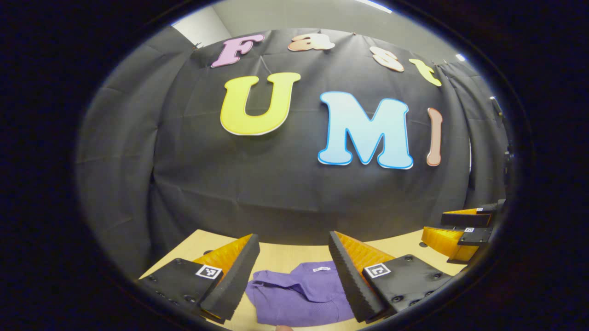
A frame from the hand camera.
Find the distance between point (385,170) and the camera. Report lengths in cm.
It's 49.2 centimeters away.
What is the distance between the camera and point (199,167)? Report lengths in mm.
Point (199,167) sits about 571 millimeters away.
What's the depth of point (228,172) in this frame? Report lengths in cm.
Around 55.3 centimeters.
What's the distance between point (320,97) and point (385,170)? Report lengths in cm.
Best guess: 41.5 centimeters.
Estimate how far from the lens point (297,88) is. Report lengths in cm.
Looks like 53.4 centimeters.
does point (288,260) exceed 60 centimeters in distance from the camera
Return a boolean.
false
